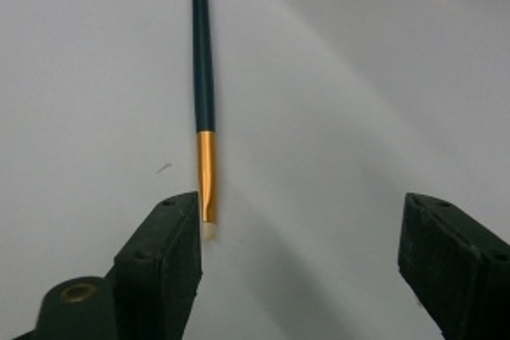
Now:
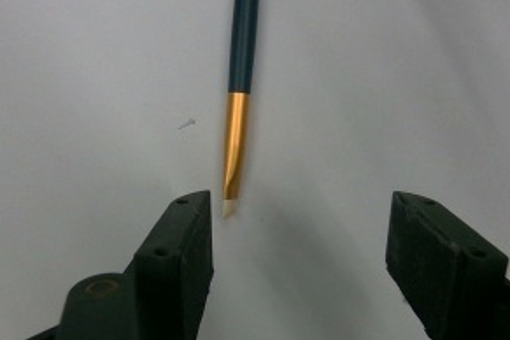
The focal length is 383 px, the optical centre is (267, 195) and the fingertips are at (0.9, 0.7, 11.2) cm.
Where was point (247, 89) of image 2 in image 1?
[212, 128]
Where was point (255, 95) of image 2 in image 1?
[220, 134]
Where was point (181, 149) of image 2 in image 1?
[160, 189]
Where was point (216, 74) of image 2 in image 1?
[186, 123]
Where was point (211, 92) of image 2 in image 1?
[183, 138]
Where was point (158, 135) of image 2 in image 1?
[138, 180]
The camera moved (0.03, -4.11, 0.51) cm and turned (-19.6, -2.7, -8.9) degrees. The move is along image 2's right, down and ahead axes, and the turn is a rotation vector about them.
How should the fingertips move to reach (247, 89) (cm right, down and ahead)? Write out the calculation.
Same point in image 1: (212, 128)
Lens distortion: small
Without the rotation = (212, 128) rotated by (19.6, 2.7, 8.9) degrees = (248, -28)
Parallax in y = -28 - 89 = -117 px
Pixels from centre = -28 - 195 = -223 px
Depth = (focal length * move down - pixels from centre * move ahead) / parallax = (383 * (-4.11) - (-223) * 0.51) / (-117) = (-1574.13 - (-113.73)) / (-117) = -1460.4 / (-117) = 12.5 cm
Right of the camera = (x - centre x) * depth / focal length = (247 - 267) * 12.5 / 383 = -0.7 cm
Down from the camera = (y - centre y) * depth / focal length = (89 - 195) * 12.5 / 383 = -3.5 cm
From the fingertips = (right, down, depth) - fingertips = (-0.7, -3.5, 12.5) - (0.9, 0.7, 11.2) = (-1.6, -4.2, 1.3) cm
Would the fingertips close on that exact spot? no
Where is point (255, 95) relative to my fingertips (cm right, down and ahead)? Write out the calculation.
Same point in image 1: (220, 134)
Lens distortion: small
Without the rotation = (220, 134) rotated by (19.6, 2.7, 8.9) degrees = (256, -19)
Parallax in y = -19 - 95 = -114 px
Pixels from centre = -19 - 195 = -214 px
Depth = (focal length * move down - pixels from centre * move ahead) / parallax = (383 * (-4.11) - (-214) * 0.51) / (-114) = (-1574.13 - (-109.14)) / (-114) = -1464.99 / (-114) = 12.9 cm
Right of the camera = (x - centre x) * depth / focal length = (255 - 267) * 12.9 / 383 = -0.4 cm
Down from the camera = (y - centre y) * depth / focal length = (95 - 195) * 12.9 / 383 = -3.4 cm
From the fingertips = (right, down, depth) - fingertips = (-0.4, -3.4, 12.9) - (0.9, 0.7, 11.2) = (-1.3, -4.1, 1.7) cm
Would the fingertips close on that exact spot? no
